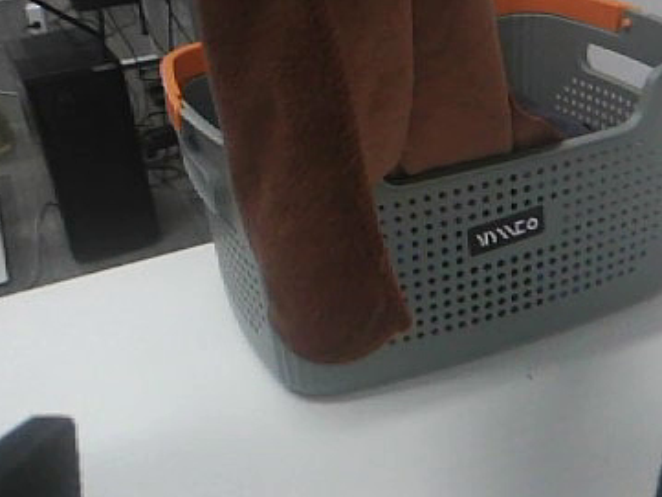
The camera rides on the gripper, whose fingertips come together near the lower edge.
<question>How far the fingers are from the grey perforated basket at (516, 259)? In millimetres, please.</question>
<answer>424 mm</answer>
